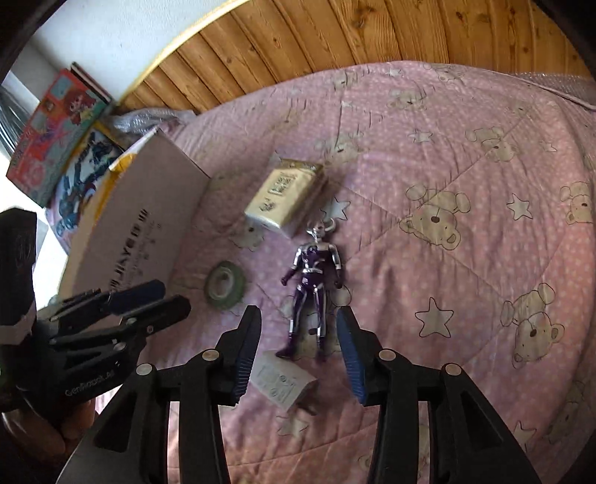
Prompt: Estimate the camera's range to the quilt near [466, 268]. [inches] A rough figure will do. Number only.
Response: 5

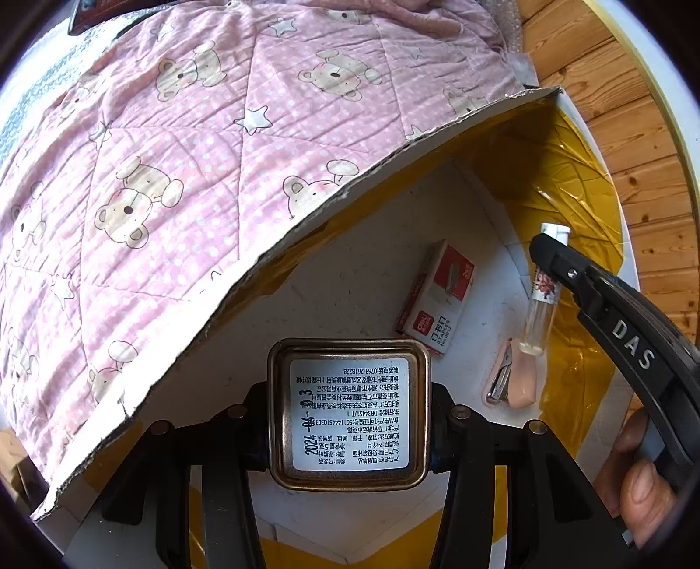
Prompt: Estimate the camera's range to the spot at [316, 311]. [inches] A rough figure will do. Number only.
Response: 6

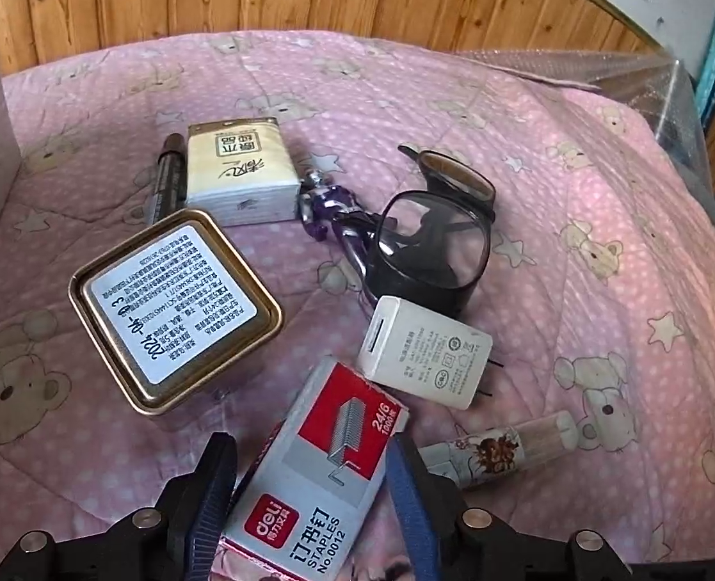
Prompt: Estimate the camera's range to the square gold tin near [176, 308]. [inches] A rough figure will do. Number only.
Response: 4

